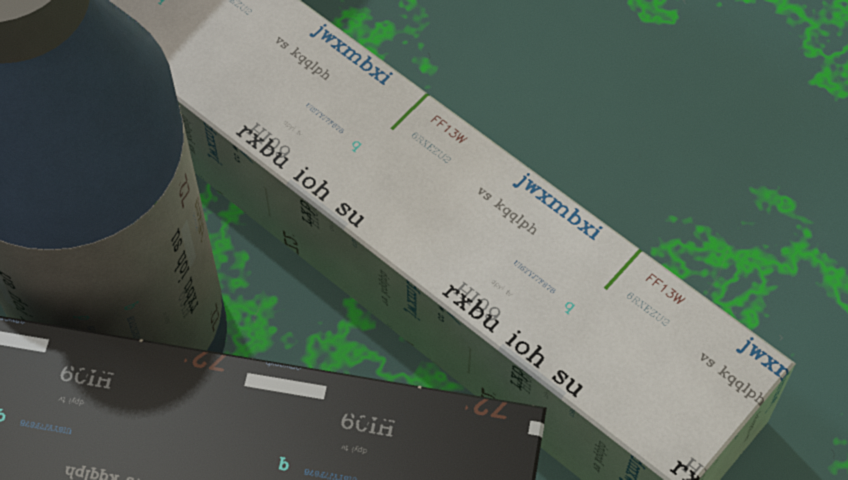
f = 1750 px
If I drew a straight line from the surface at 131,207 to the surface at 369,153, how long would it be? [cm] Roughly is fine.
around 9 centimetres

Could you estimate how far the surface at 387,387 is from the camera? [cm] Roughly is fine.
around 37 centimetres

Give me the direct distance from the surface at 195,233 to the surface at 387,387. [cm] Roughly is fine.
around 6 centimetres

Let me know the depth of the surface at 314,356. [cm] Roughly is fine.
around 46 centimetres

What depth does the camera see the surface at 369,153 at? [cm] Roughly is fine.
around 44 centimetres

Range to the surface at 114,169? [cm] Roughly is fine.
around 35 centimetres

Tell me the distance from the camera to the surface at 842,447. [cm] Roughly is fine.
around 45 centimetres

